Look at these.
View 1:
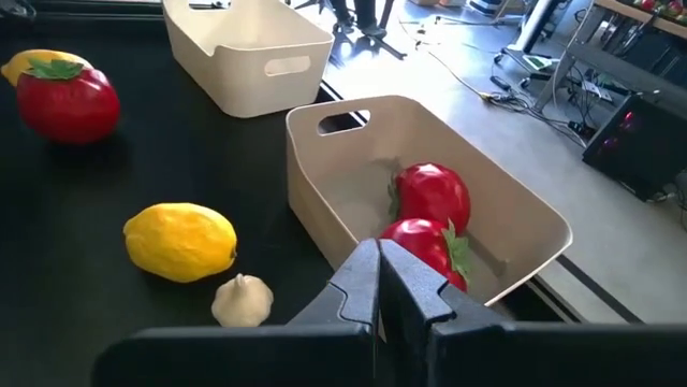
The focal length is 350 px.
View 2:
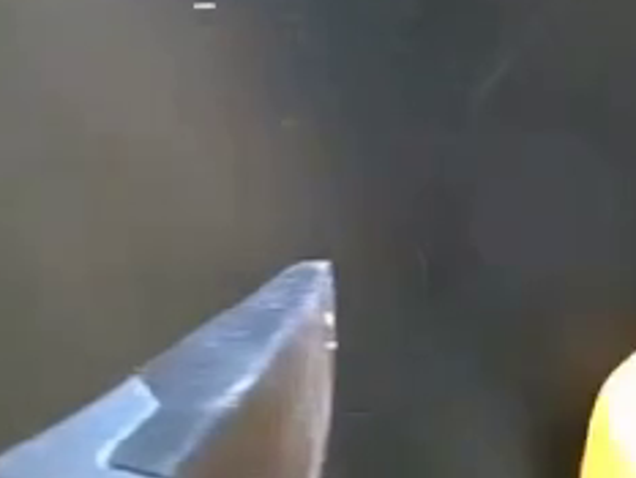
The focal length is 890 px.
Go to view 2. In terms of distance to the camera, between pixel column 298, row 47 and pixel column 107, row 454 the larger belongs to pixel column 298, row 47.
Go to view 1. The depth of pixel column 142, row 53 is forty-four centimetres.
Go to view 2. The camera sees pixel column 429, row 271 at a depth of twenty-one centimetres.
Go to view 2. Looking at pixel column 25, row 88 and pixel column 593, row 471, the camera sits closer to pixel column 593, row 471.
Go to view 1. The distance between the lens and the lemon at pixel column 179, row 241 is twenty-one centimetres.
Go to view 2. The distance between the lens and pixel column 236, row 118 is twenty-one centimetres.
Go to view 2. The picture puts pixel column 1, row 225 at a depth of twenty-one centimetres.
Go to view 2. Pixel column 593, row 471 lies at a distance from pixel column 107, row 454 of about fourteen centimetres.
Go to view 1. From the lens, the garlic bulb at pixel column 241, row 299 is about twenty-one centimetres away.
